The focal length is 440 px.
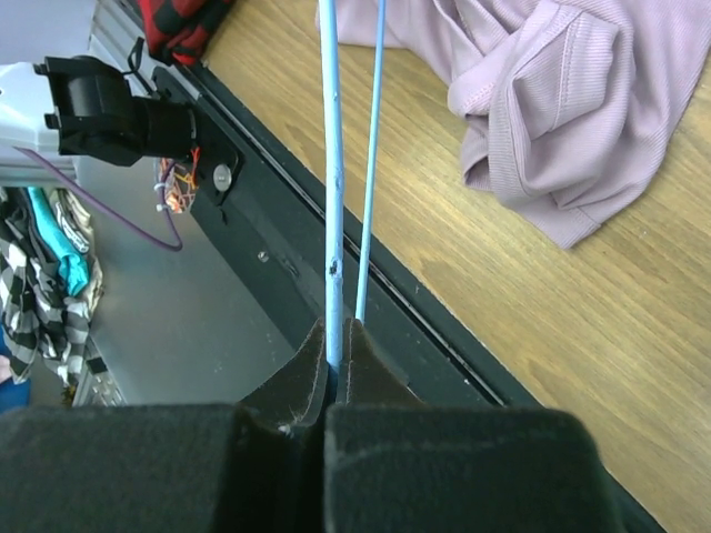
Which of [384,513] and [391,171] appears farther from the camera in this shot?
[391,171]

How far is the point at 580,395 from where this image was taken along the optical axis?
28.4 centimetres

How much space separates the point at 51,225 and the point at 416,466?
81.2 cm

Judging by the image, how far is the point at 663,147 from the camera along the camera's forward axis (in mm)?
230

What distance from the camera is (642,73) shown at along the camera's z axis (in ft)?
0.77

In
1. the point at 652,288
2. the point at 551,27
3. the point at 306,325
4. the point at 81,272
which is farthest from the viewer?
the point at 81,272

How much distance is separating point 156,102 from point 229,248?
17.1 centimetres

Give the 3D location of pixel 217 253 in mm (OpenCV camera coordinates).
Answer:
(-164, -18, 507)

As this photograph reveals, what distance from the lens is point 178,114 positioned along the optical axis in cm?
47.1

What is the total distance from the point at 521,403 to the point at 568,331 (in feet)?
0.21

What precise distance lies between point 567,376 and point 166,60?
1.696 ft

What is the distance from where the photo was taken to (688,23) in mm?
226

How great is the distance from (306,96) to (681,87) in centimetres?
28.3

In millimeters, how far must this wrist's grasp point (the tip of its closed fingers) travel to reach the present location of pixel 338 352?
42

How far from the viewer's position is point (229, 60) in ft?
1.50

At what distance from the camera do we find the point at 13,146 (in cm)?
38.0

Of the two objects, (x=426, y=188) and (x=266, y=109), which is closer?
(x=426, y=188)

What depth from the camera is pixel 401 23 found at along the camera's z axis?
30.0 centimetres

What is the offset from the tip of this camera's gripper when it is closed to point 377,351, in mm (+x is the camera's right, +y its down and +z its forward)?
(22, 53, 234)

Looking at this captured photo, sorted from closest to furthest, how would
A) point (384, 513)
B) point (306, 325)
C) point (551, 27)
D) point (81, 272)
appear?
point (384, 513) < point (551, 27) < point (306, 325) < point (81, 272)

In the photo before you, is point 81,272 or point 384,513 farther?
point 81,272

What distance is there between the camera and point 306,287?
42.5cm

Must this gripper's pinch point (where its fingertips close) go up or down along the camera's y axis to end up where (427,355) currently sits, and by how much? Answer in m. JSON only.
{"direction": "down", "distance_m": 0.051}

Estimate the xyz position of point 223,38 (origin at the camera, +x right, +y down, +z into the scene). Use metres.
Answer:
(-0.142, -0.244, 0.457)

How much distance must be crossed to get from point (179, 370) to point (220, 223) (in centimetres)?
23.1

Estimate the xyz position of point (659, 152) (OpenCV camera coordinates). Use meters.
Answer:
(0.161, -0.062, 0.231)

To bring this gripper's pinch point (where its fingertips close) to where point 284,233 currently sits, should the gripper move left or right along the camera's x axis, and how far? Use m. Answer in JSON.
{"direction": "left", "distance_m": 0.067}
